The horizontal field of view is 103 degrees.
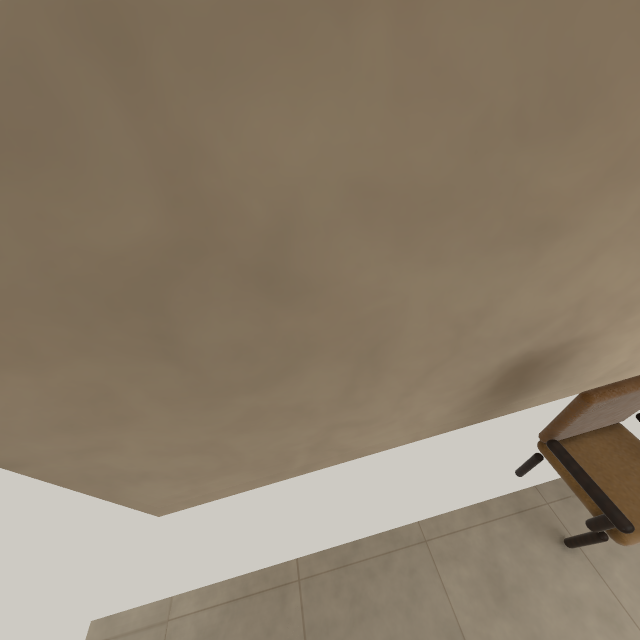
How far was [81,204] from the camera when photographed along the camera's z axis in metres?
0.554

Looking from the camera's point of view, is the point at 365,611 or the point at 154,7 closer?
the point at 154,7

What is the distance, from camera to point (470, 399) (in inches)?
65.01

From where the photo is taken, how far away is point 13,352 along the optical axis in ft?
2.476

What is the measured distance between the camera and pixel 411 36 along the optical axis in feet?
1.601

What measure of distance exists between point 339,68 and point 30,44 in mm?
512

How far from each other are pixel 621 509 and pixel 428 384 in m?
0.950

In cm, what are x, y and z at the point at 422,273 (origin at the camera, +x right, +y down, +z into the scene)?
(35.5, -16.1, 87.8)

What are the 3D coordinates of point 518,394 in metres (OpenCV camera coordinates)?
(1.382, 0.519, 1.762)

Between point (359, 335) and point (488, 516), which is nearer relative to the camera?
point (359, 335)

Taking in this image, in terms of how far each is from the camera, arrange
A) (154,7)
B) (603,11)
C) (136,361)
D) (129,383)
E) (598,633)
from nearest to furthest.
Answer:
(154,7)
(603,11)
(136,361)
(129,383)
(598,633)

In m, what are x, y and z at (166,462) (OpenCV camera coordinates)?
(-0.834, 0.774, 1.375)

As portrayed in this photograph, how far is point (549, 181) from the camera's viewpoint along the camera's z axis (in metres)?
0.748

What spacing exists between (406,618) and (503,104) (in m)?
2.224

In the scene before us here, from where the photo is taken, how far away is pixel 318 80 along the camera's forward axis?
19.75 inches

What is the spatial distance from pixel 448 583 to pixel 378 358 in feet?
4.566

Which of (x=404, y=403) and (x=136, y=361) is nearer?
(x=136, y=361)

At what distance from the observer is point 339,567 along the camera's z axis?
5.016 ft

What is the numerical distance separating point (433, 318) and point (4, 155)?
1.247 meters

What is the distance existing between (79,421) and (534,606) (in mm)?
2345

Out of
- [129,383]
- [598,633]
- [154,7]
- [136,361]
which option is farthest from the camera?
[598,633]

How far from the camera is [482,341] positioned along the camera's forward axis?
1.233 meters

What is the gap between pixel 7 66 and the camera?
414 mm
